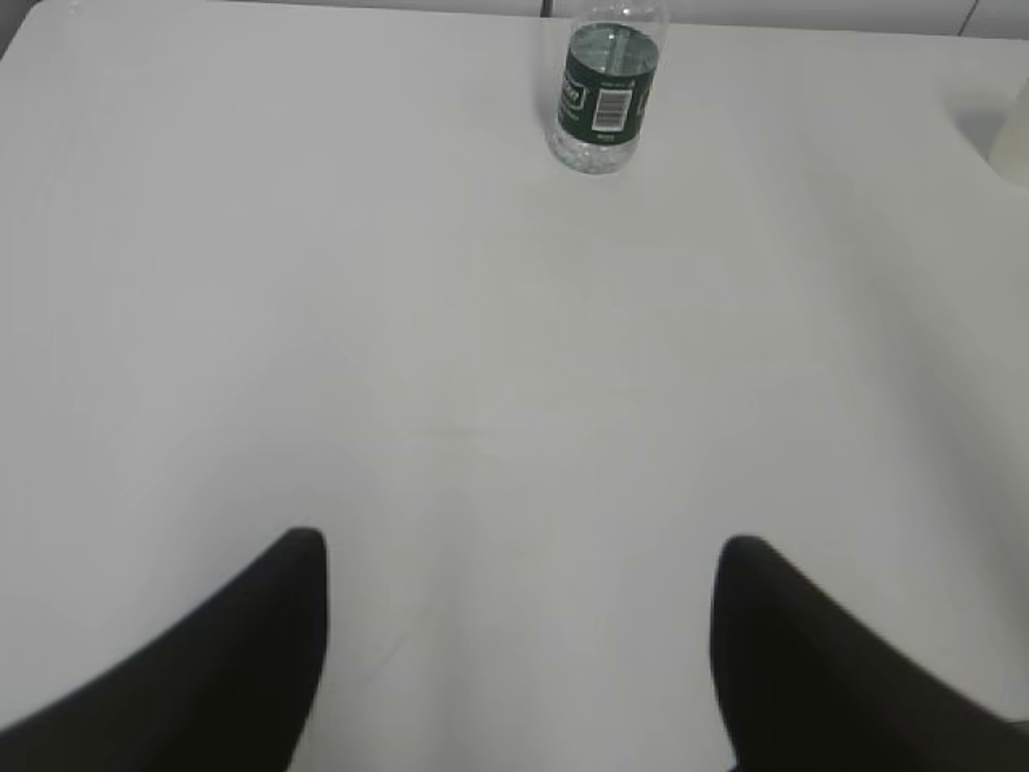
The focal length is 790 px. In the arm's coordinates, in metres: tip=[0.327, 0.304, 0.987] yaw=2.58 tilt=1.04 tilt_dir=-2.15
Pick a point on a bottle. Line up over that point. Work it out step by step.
Bottle: pixel (610, 89)
Where the gripper would land: below the image
Error right in the image ≈ 0.060 m
Error up in the image ≈ 0.391 m
Image right, in the arm's axes = (cos(yaw), sin(yaw)) = (cos(2.58), sin(2.58)) = (-0.846, 0.533)
Image up, in the arm's axes = (-sin(yaw), cos(yaw)) = (-0.533, -0.846)
Move = error right · image right + error up · image up = 0.060 · (-0.846, 0.533) + 0.391 · (-0.533, -0.846) = (-0.259, -0.299) m
New position = tip + move = (0.327, 0.304) + (-0.259, -0.299) = (0.068, 0.005) m
Distance to move = √((-0.259)² + (-0.299)²) = 0.396 m
Lined up already (within 0.02 m)? 0.396 ≥ 0.02, so no
